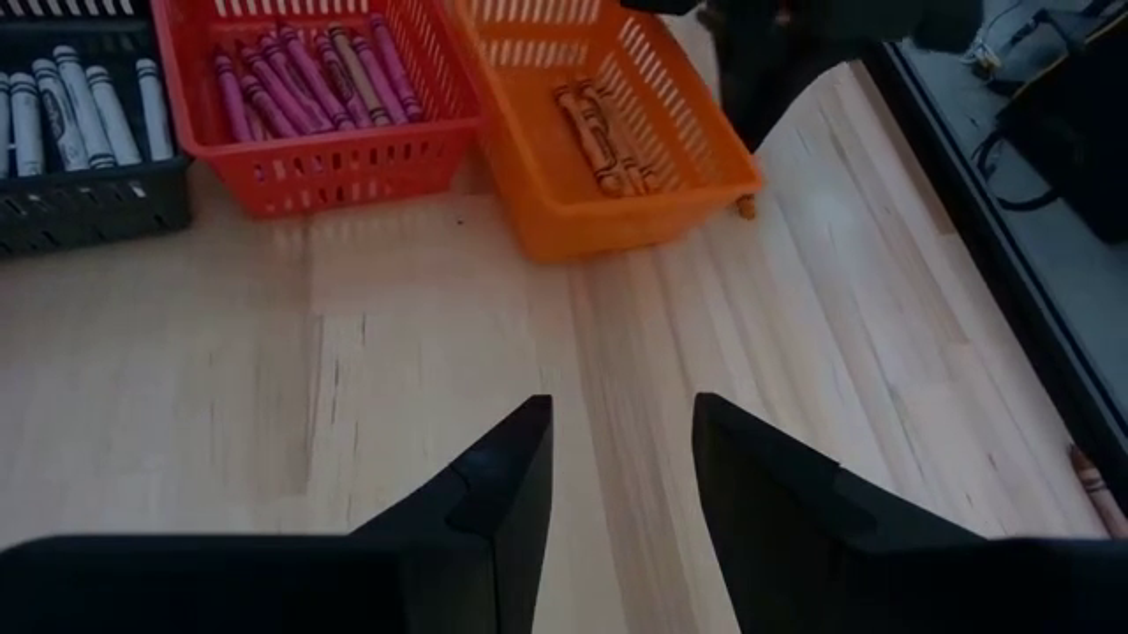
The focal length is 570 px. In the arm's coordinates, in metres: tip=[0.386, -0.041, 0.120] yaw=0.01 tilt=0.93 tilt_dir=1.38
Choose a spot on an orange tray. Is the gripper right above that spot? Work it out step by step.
Orange tray: at (538, 41)
Going straight down, the gripper lands at: (517, 534)
Error right in the image ~ -0.006 m, ignoring height (the point only appears right of the landing spot because of the viewpoint)
Error up in the image ~ 0.261 m
Image right, in the arm's axes = (cos(yaw), sin(yaw)) = (cos(0.01), sin(0.01)) = (1.000, 0.010)
Image up, in the arm's axes = (-sin(yaw), cos(yaw)) = (-0.010, 1.000)
Move = error right * image right + error up * image up = -0.006 * (1.000, 0.010) + 0.261 * (-0.010, 1.000) = (-0.009, 0.261) m
Goal = tip + move = (0.386, -0.041) + (-0.009, 0.261) = (0.377, 0.220) m
Distance to move = sqrt((-0.009)**2 + 0.261**2) = 0.261 m
Lined up (within 0.02 m)? 0.261 >= 0.02, so no
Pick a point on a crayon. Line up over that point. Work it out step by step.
Crayon: at (390, 53)
Going straight down, the gripper lands at: (517, 534)
Error right in the image ~ -0.083 m
Error up in the image ~ 0.229 m
Image right, in the arm's axes = (cos(yaw), sin(yaw)) = (cos(0.01), sin(0.01)) = (1.000, 0.010)
Image up, in the arm's axes = (-sin(yaw), cos(yaw)) = (-0.010, 1.000)
Move = error right * image right + error up * image up = -0.083 * (1.000, 0.010) + 0.229 * (-0.010, 1.000) = (-0.085, 0.228) m
Goal = tip + move = (0.386, -0.041) + (-0.085, 0.228) = (0.301, 0.187) m
Distance to move = sqrt((-0.085)**2 + 0.228**2) = 0.243 m
Lined up before moving (within 0.02 m)? 0.243 >= 0.02, so no
